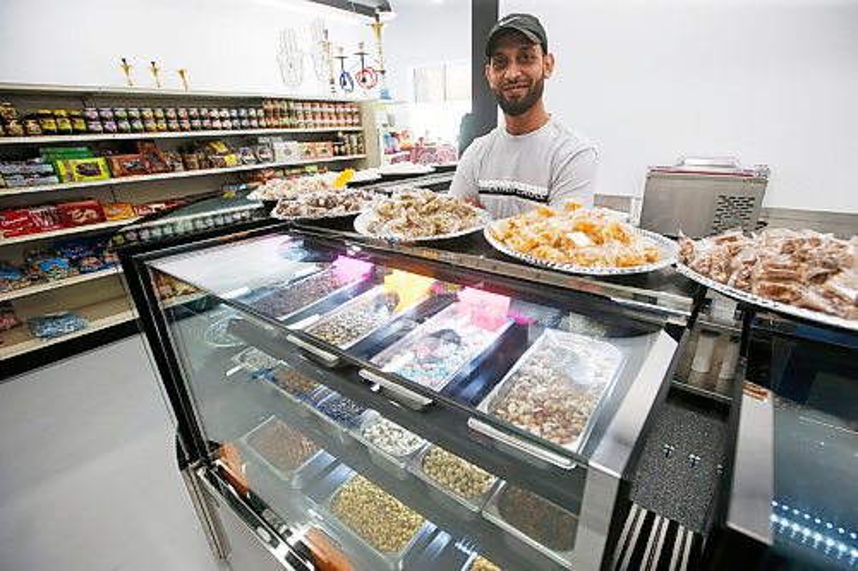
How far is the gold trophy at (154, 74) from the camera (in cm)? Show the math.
Edge pixels: (151, 61), (160, 87)
Real span ≈ 30.5 cm
Span in the image = √((160 − 151)² + (87 − 61)²) = 28 px
Focal length ≈ 380 px
Depth = focal length × real span / span in the image = 380 × 30.5 / 28 = 413.9 cm
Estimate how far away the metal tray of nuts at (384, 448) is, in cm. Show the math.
Edge pixels: (351, 431), (408, 466)
Real span ≈ 18.4 cm
Span in the image = √((408 − 351)² + (466 − 431)²) = 67 px
Depth = focal length × real span / span in the image = 380 × 18.4 / 67 = 104.4 cm
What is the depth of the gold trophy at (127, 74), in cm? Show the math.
Edge pixels: (122, 57), (132, 86)
Real span ≈ 30.6 cm
Span in the image = √((132 − 122)² + (86 − 57)²) = 31 px
Depth = focal length × real span / span in the image = 380 × 30.6 / 31 = 375.1 cm
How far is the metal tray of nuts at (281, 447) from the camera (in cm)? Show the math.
Edge pixels: (255, 426), (305, 466)
Real span ≈ 24.8 cm
Span in the image = √((305 − 255)² + (466 − 426)²) = 64 px
Depth = focal length × real span / span in the image = 380 × 24.8 / 64 = 147.2 cm
